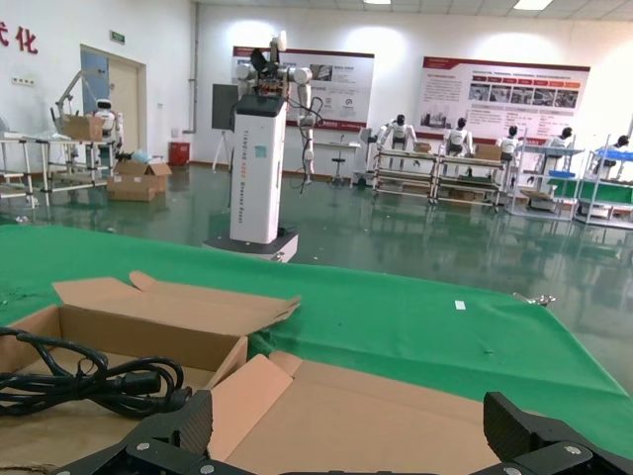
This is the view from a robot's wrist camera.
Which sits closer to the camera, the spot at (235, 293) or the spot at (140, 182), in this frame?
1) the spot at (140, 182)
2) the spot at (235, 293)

2

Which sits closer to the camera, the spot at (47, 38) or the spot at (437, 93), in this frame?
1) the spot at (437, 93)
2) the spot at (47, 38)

2

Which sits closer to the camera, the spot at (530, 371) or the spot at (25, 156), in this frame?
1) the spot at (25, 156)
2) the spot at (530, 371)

2

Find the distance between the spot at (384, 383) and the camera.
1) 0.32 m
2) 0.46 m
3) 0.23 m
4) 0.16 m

2

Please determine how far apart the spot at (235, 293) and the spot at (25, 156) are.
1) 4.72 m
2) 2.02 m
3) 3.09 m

1

